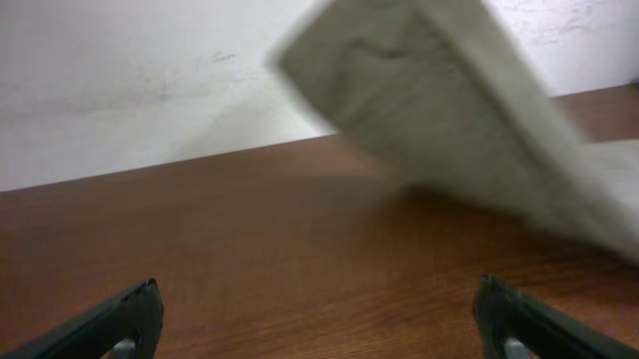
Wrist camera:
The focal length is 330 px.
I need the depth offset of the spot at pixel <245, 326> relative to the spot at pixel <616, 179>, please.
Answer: -4.3 in
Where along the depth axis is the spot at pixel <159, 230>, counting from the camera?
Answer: 16.9 in
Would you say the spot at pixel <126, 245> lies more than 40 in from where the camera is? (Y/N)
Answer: N
